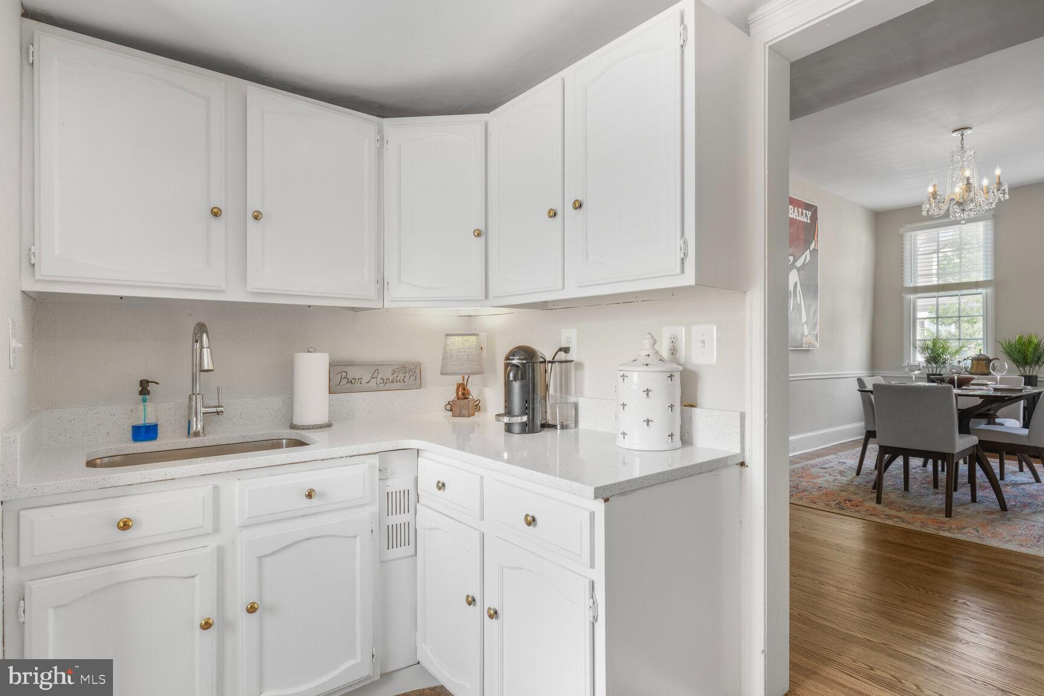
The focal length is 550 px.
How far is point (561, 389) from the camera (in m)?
2.044
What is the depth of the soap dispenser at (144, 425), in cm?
185.5
